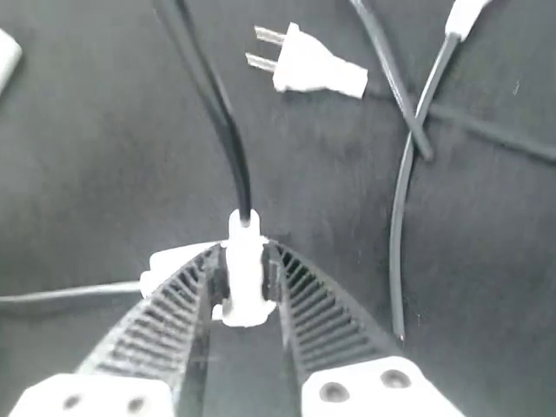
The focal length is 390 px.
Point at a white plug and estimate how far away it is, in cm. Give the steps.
Pixel: (306, 67)
Edges: (290, 89), (320, 43)
Span in pixels = sqrt((320 - 290)**2 + (89 - 43)**2) = 55 px
Real span ~ 2.3 cm
Depth = focal length * real span / span in pixels = 390 * 2.3 / 55 = 16.3 cm
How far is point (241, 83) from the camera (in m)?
0.181
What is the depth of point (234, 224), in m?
0.135
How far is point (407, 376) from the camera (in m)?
0.077
